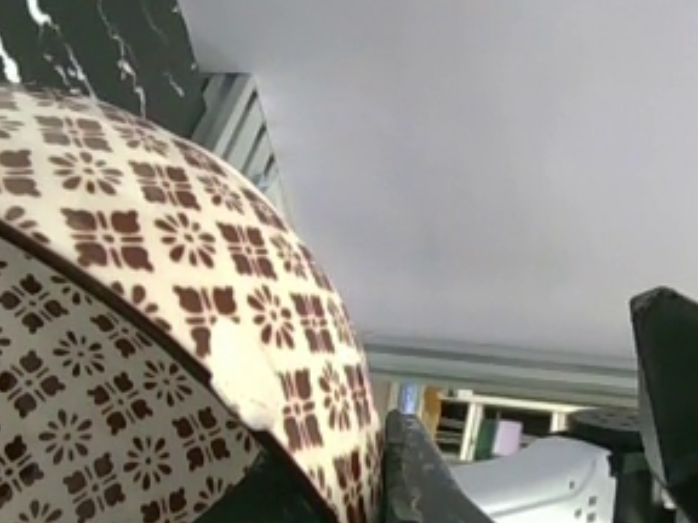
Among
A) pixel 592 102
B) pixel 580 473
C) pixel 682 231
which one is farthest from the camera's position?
pixel 682 231

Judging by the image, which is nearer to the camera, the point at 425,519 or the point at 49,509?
the point at 425,519

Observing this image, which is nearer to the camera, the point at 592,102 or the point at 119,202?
the point at 119,202

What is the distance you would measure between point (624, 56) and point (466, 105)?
10.9 cm

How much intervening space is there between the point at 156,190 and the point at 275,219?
0.019 m

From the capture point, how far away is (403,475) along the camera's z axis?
0.351 ft

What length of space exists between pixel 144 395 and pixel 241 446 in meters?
0.019

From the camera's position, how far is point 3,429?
0.516 ft

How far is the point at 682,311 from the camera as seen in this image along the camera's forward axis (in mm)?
292

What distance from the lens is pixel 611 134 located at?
634 mm

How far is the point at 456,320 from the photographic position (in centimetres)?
82.2

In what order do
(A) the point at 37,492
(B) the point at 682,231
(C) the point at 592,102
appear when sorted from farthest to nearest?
(B) the point at 682,231, (C) the point at 592,102, (A) the point at 37,492

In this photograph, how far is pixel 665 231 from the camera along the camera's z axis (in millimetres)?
689

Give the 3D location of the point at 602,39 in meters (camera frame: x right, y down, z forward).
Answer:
(0.157, -0.137, 0.583)

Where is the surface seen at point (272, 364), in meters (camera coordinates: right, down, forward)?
(-0.008, 0.011, 0.097)

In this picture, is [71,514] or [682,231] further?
[682,231]

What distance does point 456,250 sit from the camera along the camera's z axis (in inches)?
29.72

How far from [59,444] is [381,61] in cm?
50.6

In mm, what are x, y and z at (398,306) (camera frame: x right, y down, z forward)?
(44, 40, 827)

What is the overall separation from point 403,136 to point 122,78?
23.7cm

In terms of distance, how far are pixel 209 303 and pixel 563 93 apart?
0.558m

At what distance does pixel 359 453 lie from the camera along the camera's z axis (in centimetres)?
10.6

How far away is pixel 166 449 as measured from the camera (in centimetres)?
16.2
